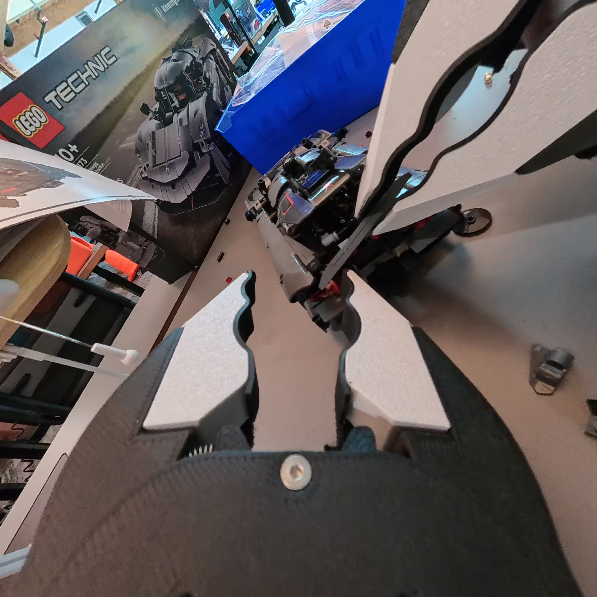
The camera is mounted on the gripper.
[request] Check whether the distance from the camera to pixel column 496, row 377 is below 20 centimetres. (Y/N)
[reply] Y
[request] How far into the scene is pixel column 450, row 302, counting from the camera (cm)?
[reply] 16.4
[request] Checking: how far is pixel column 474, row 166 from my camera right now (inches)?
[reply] 3.7
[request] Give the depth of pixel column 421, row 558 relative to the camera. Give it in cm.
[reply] 3.9
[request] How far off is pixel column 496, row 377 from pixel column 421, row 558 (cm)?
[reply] 12.6
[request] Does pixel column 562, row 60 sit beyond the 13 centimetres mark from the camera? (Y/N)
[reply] N
